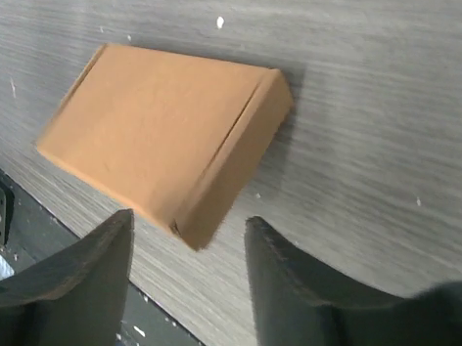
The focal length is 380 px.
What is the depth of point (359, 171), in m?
0.165
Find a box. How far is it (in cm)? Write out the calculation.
Pixel: (168, 131)
Edge pixels: (119, 200), (206, 59)
Size in the image = sqrt((206 - 119)^2 + (200 - 59)^2) = 166 px
Real size: about 8.0 cm
Depth = focal length * real size / size in the image = 380 * 8.0 / 166 = 18.3 cm
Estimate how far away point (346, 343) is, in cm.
6.1
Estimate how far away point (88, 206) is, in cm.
32.0
